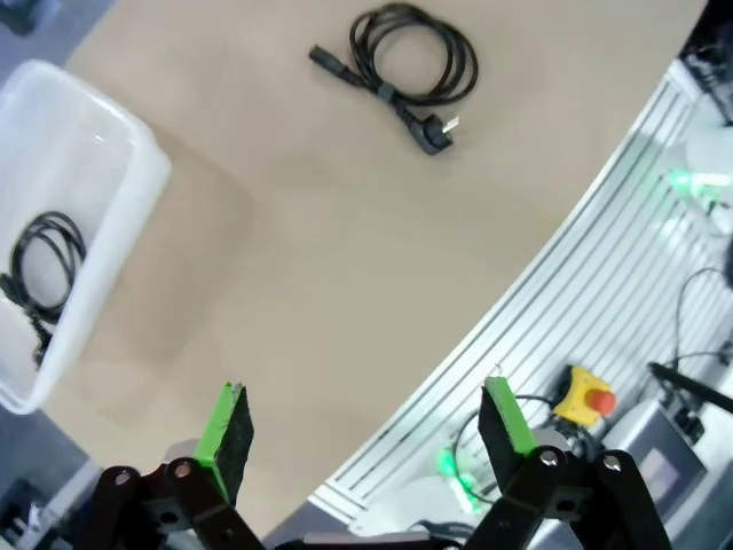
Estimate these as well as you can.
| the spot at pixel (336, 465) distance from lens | 46.5 cm |
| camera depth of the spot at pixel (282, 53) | 39.2 cm |
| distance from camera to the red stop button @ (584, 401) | 56.7 cm |
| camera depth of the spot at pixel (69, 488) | 108.1 cm |
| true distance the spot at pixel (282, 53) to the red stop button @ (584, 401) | 63.3 cm |
